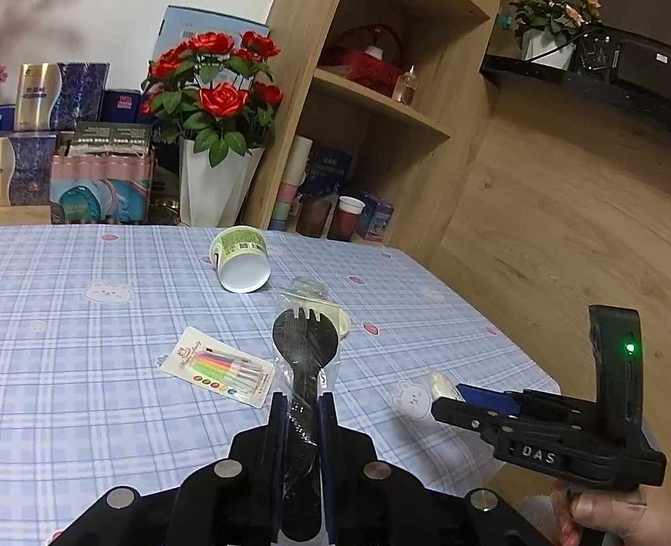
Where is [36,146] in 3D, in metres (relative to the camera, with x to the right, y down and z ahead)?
(-0.614, -0.296, 0.505)

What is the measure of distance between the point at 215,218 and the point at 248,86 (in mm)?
287

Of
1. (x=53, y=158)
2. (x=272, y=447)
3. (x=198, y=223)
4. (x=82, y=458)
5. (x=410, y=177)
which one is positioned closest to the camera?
(x=272, y=447)

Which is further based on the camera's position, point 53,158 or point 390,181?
point 390,181

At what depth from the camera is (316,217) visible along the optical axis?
2.811 feet

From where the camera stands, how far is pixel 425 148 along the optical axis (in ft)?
2.942

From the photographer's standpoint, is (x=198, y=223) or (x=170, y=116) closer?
(x=170, y=116)

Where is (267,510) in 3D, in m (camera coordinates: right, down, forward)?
(-0.014, 0.052, 0.063)

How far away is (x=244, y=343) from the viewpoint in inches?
15.34

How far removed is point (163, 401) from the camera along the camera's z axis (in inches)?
10.72

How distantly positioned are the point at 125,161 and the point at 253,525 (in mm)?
629

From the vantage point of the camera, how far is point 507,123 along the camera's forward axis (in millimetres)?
809

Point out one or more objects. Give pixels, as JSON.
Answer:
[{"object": "white vase", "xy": [215, 172]}, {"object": "clear wrapper", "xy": [303, 366]}]

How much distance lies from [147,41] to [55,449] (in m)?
0.932

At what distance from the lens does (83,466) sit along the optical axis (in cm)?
18.2

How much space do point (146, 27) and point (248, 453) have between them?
100.3cm

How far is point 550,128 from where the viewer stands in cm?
70.6

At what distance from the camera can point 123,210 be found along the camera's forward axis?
1.811 feet
